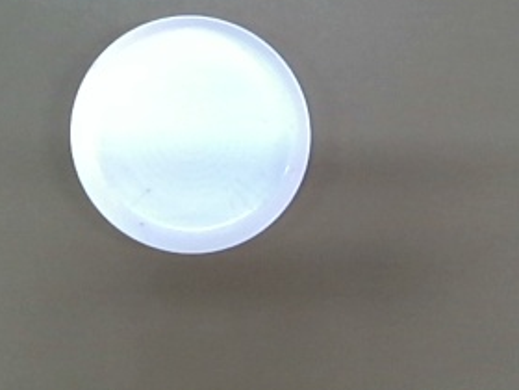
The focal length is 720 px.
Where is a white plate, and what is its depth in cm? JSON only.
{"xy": [191, 132], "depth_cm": 56.6}
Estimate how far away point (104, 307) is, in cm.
59.1
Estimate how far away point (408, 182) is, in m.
0.581
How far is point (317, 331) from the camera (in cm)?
59.8
